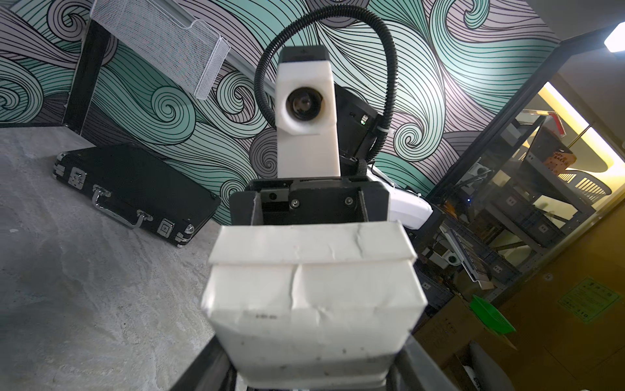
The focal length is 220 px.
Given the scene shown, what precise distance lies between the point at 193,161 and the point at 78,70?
35.1 centimetres

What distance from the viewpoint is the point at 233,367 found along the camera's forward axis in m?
0.073

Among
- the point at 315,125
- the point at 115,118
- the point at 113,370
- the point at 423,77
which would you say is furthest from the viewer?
the point at 115,118

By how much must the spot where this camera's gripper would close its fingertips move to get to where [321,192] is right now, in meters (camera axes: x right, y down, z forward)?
(0.009, -0.055, 0.067)

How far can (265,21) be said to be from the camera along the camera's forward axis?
566mm

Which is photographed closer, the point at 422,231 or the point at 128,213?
the point at 422,231

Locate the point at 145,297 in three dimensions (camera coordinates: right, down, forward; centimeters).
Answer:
(-29.0, 16.4, 39.2)

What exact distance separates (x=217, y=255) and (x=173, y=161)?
0.746m

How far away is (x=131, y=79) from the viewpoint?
24.41 inches

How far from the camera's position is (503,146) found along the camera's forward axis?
63.0 cm

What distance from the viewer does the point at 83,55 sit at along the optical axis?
0.582 m

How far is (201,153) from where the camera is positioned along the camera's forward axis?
68.0cm

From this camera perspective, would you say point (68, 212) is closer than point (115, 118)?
Yes

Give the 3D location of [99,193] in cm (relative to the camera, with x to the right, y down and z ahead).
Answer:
(-43.1, -1.3, 45.2)

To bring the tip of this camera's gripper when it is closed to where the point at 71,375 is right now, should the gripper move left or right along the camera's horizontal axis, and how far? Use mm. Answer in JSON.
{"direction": "left", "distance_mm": 295}

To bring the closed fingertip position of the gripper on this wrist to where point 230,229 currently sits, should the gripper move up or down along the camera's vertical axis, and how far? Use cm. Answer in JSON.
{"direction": "up", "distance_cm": 4.1}

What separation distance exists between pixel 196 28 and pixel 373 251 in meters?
0.665

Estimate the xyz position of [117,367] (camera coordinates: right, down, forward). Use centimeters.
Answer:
(-26.4, 21.6, 30.1)

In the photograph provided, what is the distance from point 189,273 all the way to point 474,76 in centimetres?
87.1

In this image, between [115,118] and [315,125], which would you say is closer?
[315,125]

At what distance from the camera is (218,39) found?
0.524 metres

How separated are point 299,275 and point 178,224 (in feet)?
1.702

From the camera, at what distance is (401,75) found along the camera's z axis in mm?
604

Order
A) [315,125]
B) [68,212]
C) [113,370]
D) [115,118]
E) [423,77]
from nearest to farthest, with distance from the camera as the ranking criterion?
1. [315,125]
2. [113,370]
3. [68,212]
4. [423,77]
5. [115,118]

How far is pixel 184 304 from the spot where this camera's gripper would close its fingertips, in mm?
431

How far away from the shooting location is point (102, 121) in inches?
25.57

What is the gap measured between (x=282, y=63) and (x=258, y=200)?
0.269 feet
